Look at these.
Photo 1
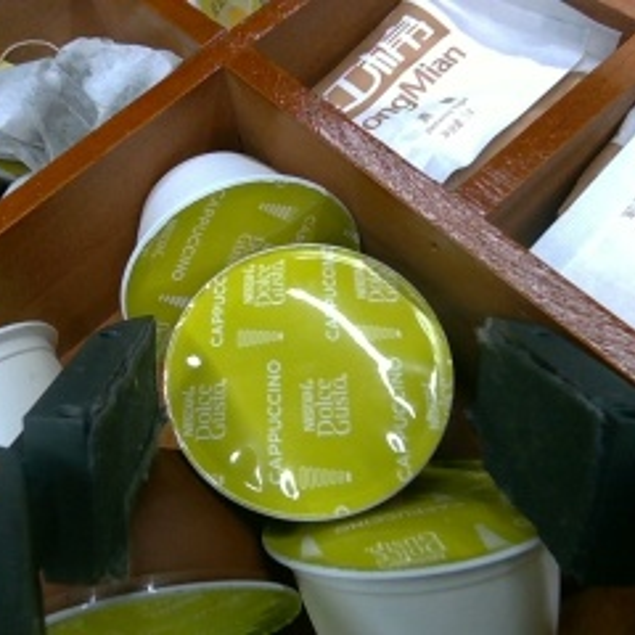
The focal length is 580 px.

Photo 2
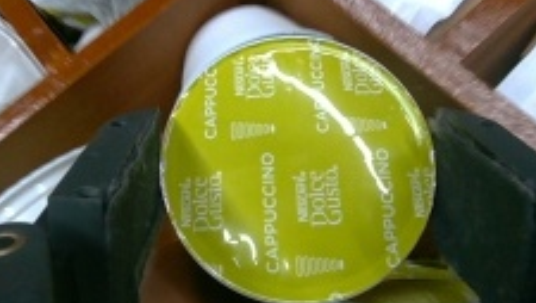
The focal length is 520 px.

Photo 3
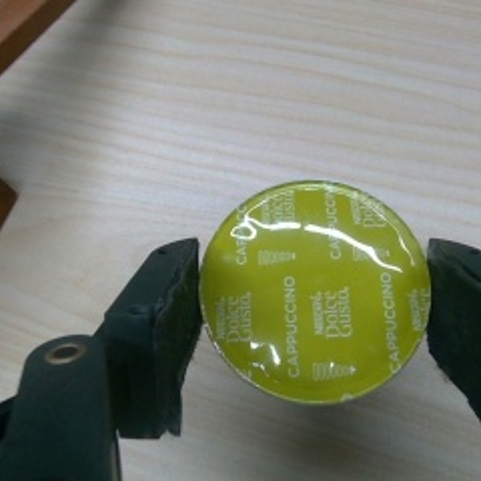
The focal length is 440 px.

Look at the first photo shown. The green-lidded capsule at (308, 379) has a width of 4.6 centimeters.
